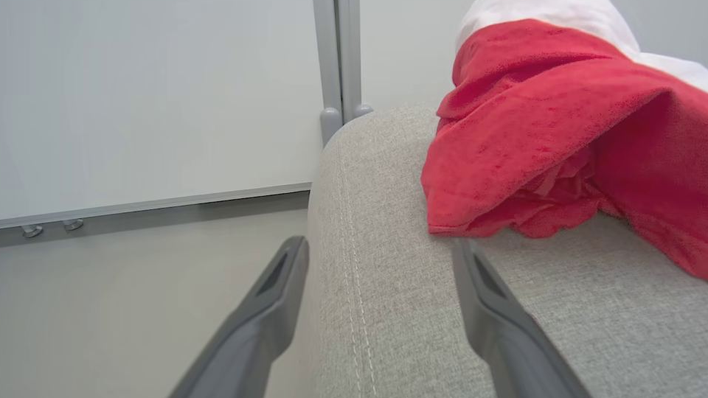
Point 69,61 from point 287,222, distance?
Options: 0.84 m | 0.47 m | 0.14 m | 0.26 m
0.47 m
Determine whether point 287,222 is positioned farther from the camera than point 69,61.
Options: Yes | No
Yes
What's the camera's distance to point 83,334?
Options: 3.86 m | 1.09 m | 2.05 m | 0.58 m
0.58 m
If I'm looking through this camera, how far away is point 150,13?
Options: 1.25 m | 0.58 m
0.58 m
